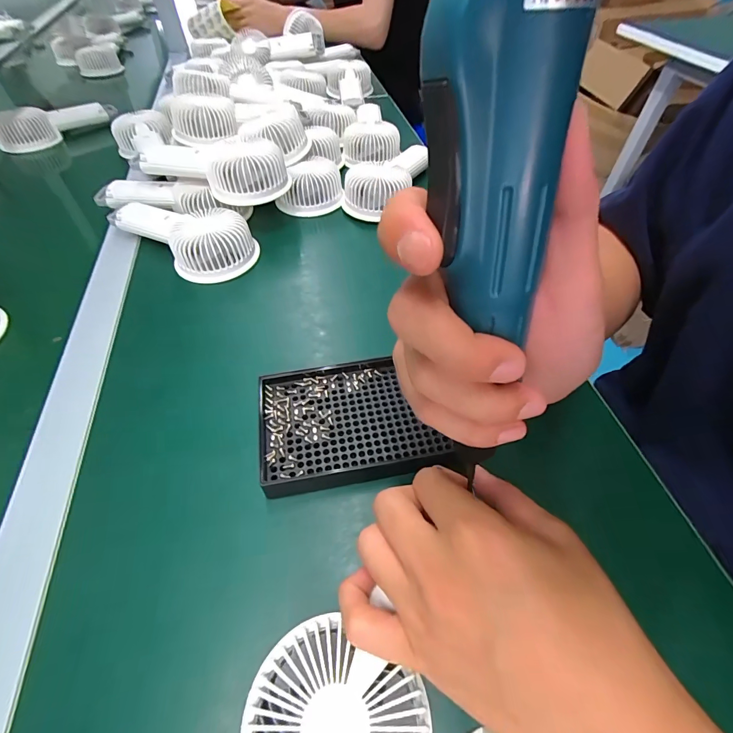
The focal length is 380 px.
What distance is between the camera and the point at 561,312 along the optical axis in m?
0.147

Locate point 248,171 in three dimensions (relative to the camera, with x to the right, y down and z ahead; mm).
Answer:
(-124, -205, 396)

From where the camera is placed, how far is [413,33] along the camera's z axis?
98.3 centimetres

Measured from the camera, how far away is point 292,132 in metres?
0.452

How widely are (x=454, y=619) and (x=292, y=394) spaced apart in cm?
18.8

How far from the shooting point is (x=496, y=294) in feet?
0.417

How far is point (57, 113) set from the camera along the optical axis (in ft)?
1.966

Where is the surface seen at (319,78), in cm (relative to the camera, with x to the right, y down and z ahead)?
(-8.5, -52.1, 68.2)

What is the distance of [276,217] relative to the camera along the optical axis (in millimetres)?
467

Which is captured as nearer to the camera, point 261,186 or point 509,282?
point 509,282

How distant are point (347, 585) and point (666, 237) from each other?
0.300 m

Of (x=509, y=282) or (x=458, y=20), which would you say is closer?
(x=458, y=20)

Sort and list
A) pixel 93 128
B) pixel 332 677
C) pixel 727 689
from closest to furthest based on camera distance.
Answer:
pixel 332 677 → pixel 727 689 → pixel 93 128

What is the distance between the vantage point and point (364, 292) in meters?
0.377

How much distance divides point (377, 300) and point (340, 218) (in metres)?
0.163

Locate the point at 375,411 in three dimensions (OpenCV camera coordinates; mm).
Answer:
(7, 34, 283)

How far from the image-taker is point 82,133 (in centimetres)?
63.0

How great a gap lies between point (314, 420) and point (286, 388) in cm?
3.8

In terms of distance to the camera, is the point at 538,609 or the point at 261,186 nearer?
the point at 538,609

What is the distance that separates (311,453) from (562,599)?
167mm

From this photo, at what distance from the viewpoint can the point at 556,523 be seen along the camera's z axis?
7.14 inches

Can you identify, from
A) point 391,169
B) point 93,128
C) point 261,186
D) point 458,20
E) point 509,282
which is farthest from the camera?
point 93,128
